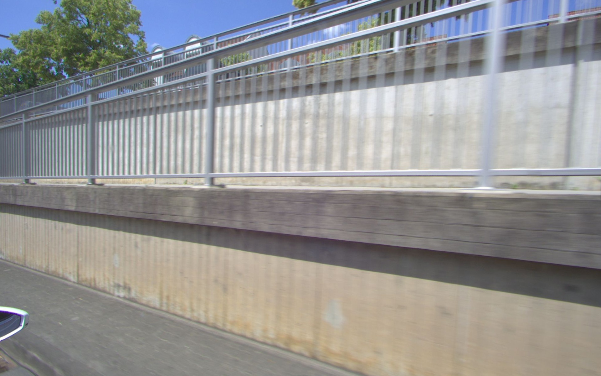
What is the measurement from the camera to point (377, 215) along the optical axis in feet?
6.71

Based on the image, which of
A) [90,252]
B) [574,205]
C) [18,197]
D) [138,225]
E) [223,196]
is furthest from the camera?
[18,197]

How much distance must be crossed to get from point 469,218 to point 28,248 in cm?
699

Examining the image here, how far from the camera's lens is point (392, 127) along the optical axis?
5.62 metres

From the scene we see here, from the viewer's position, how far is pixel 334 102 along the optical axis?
93.9 inches

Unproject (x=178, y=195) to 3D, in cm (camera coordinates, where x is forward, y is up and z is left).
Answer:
(311, -2, 124)

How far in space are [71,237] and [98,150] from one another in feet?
4.46

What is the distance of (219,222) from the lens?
280cm

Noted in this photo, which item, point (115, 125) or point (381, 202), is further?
point (115, 125)

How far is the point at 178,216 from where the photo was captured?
3.11m

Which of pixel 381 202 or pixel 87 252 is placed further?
pixel 87 252

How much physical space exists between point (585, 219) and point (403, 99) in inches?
46.7

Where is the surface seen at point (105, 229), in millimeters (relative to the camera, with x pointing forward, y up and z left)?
(4070, -456, 2590)

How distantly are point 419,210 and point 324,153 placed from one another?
4.56 m

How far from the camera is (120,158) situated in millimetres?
4057

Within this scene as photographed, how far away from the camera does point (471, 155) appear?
498 cm

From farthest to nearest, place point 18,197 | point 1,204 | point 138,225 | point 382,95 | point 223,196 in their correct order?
point 1,204 > point 18,197 > point 138,225 > point 223,196 > point 382,95

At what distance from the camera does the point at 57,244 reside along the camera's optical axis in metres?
4.86

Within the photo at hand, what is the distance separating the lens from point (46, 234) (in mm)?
5045

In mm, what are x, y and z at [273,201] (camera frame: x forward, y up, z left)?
(2504, -58, 221)

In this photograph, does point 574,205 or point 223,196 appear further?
point 223,196

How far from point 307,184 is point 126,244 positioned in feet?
12.2

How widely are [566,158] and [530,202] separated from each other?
3.78 metres
